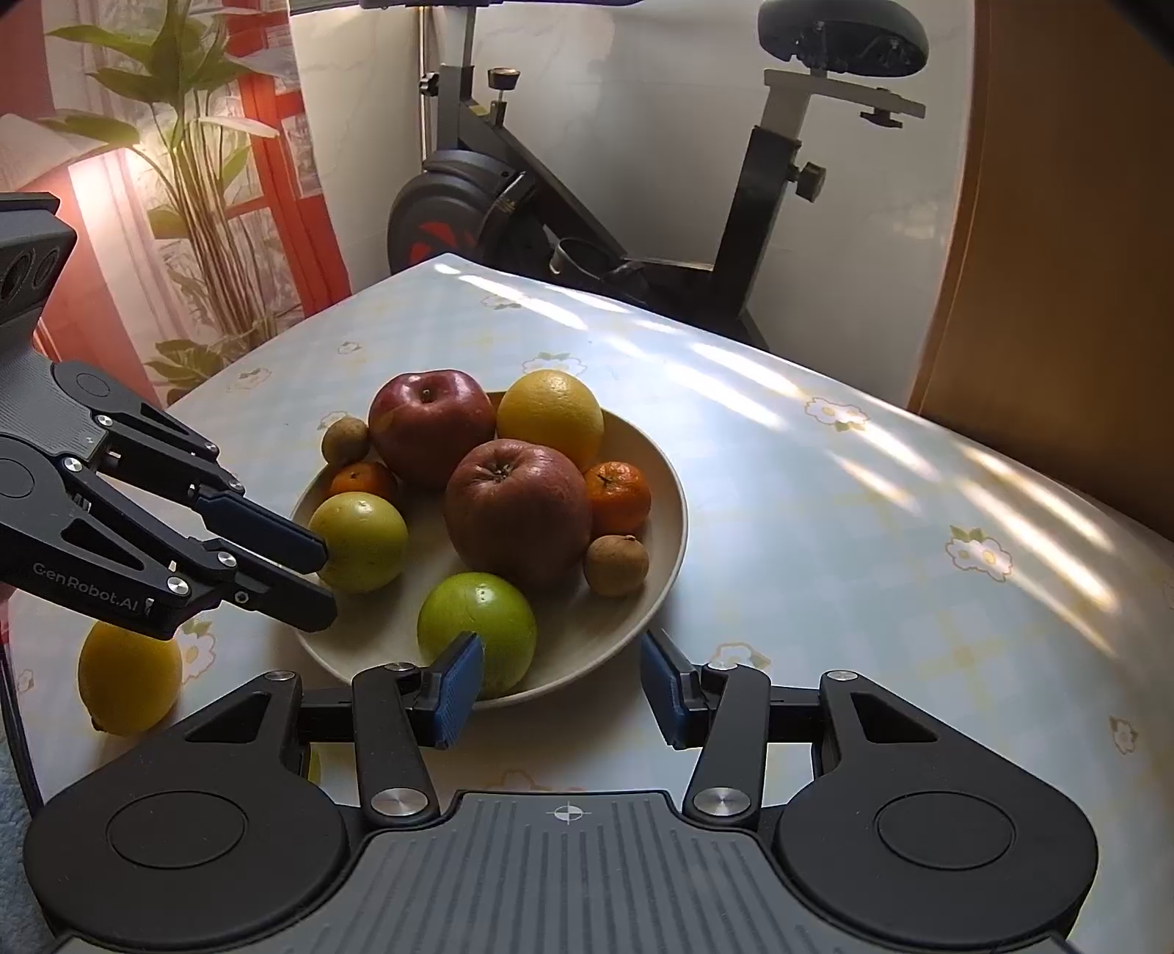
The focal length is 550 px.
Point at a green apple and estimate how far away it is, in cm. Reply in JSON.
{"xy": [360, 544], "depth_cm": 22.6}
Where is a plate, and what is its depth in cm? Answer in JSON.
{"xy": [671, 500], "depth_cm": 25.3}
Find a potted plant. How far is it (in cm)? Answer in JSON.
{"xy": [199, 147], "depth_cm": 51.7}
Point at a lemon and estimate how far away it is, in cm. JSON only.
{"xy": [129, 679], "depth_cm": 17.8}
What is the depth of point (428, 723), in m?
0.09
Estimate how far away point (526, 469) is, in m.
0.22
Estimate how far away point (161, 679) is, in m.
0.19
